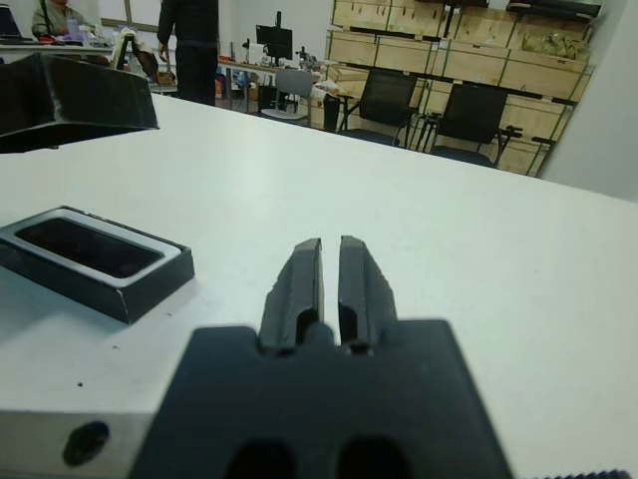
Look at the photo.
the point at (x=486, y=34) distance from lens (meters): 2.48
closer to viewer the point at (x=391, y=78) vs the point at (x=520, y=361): point at (x=520, y=361)
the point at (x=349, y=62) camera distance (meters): 2.95
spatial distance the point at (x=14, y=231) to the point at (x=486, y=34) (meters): 3.35
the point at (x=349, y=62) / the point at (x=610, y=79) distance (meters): 2.13
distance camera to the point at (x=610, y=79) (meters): 1.95
